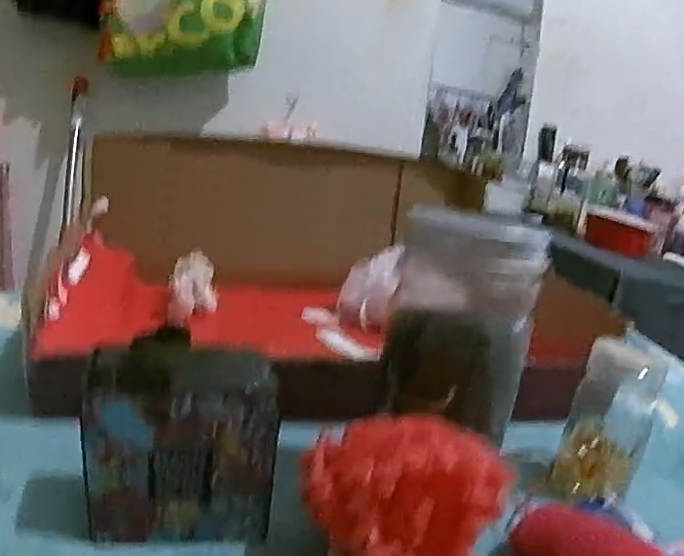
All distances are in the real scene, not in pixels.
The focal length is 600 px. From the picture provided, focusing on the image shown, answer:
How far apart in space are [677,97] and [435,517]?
1905mm

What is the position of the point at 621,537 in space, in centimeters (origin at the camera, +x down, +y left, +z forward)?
(9.1, -10.7, 19.0)

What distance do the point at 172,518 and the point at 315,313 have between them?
0.305 meters

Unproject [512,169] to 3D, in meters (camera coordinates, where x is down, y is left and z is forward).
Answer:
(-0.290, -0.433, 1.486)

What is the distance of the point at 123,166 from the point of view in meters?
0.488

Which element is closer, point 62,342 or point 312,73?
point 62,342

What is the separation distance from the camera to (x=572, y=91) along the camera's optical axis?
60.19 inches

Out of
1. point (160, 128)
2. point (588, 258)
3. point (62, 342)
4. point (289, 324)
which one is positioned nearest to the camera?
point (62, 342)

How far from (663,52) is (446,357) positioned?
1.823 metres

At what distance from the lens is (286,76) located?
1.336 metres

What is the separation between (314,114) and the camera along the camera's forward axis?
4.507ft

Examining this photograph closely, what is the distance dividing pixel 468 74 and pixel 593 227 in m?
0.506

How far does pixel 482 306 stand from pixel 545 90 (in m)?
1.493

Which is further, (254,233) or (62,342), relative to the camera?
(254,233)

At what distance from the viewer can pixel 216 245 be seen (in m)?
0.528

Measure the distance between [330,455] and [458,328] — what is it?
0.063 m

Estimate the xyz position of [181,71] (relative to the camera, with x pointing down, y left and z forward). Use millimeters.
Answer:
(-442, 320, 1167)

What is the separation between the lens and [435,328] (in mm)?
212

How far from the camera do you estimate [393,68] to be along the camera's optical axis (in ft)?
4.570

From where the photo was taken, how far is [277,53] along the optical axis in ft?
4.323

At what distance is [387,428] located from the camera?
178mm

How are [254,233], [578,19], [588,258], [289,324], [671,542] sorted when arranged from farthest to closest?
[578,19]
[588,258]
[254,233]
[289,324]
[671,542]

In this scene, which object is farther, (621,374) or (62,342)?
(62,342)
